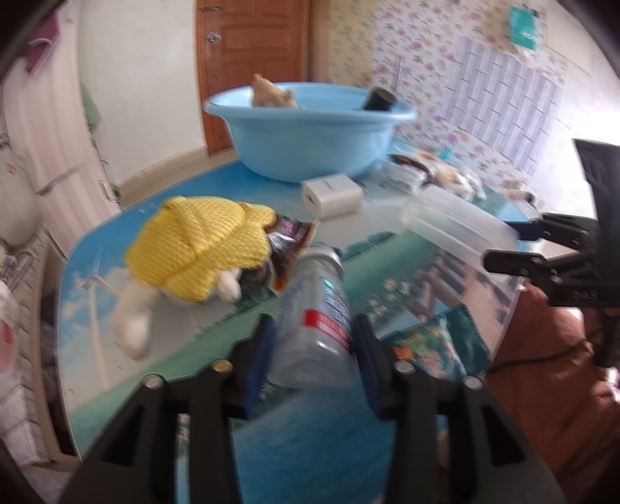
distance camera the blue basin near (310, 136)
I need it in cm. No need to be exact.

19 centimeters

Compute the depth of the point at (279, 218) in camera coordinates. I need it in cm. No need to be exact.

17 centimeters

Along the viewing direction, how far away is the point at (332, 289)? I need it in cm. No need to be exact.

12 centimeters

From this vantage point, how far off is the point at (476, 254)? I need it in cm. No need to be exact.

16 centimeters

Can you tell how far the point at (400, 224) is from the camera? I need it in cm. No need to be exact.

21 centimeters

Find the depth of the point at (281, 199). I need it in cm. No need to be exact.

23 centimeters

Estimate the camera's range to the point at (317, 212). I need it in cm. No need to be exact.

20 centimeters

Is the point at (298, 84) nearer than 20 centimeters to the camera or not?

no

